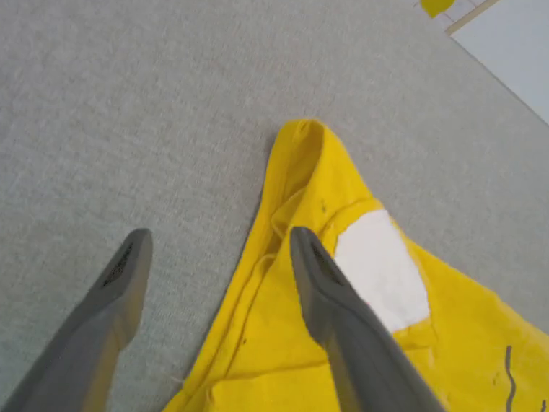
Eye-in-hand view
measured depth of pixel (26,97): 13.8 cm
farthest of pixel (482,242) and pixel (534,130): pixel (534,130)
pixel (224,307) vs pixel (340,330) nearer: pixel (340,330)
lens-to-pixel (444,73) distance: 35.3 cm
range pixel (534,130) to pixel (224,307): 44.1 cm
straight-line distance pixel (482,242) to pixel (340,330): 25.8 cm
